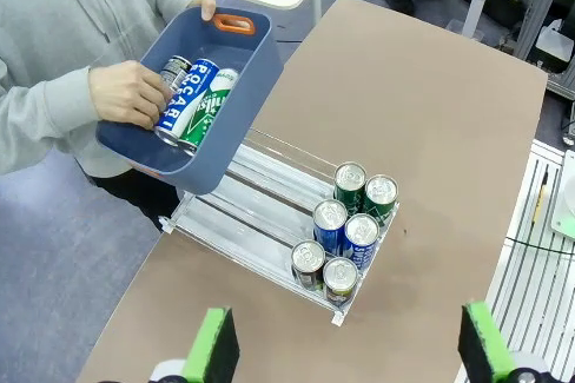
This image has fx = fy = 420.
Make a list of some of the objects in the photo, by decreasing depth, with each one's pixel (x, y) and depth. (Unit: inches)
- silver wire rack: [264, 203]; 31.1 in
- green soda can: [350, 177]; 26.4 in
- green soda can: [382, 191]; 26.0 in
- blue soda can: [330, 216]; 25.0 in
- blue soda can: [362, 231]; 24.7 in
- green soda can: [219, 88]; 24.3 in
- blue soda can: [184, 104]; 23.6 in

